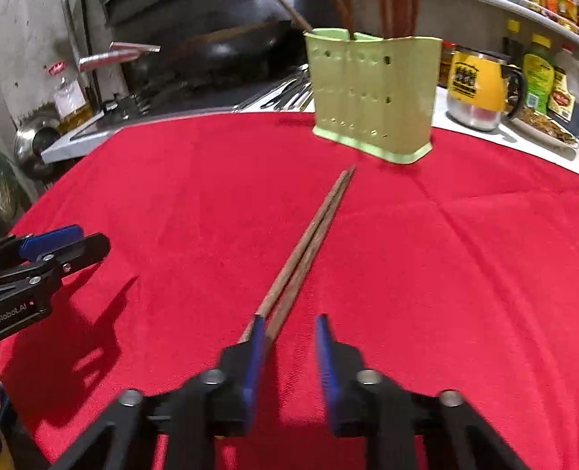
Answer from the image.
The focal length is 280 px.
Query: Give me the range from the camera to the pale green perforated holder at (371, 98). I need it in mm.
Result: 245
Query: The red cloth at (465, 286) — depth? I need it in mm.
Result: 154
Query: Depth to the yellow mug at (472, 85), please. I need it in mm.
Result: 299
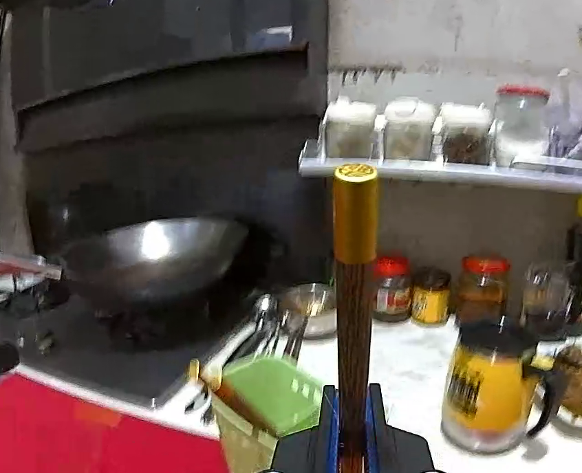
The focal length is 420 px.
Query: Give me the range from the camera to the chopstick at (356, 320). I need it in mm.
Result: 75
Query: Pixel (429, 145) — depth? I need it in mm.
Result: 634
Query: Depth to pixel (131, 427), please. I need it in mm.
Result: 468
